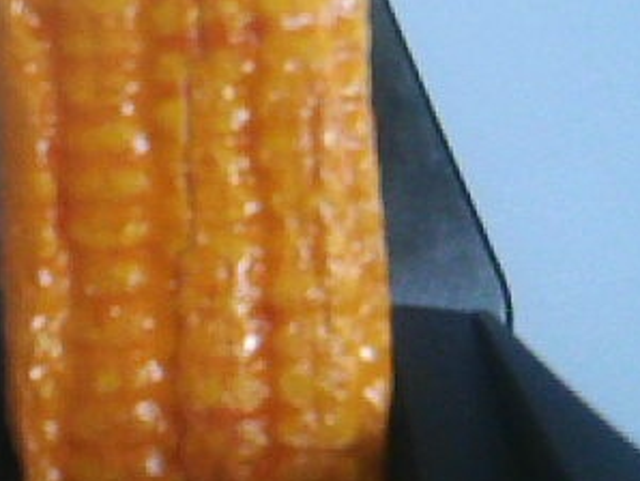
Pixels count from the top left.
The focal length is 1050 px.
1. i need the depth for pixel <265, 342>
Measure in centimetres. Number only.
9.2
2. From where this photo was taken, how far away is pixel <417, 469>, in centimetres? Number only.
9.2
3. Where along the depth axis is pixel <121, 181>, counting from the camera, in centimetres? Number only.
8.9
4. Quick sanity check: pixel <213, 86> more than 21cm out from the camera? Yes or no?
no
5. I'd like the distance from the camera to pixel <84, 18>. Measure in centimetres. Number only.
8.8
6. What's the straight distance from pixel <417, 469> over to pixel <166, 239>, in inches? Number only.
1.1
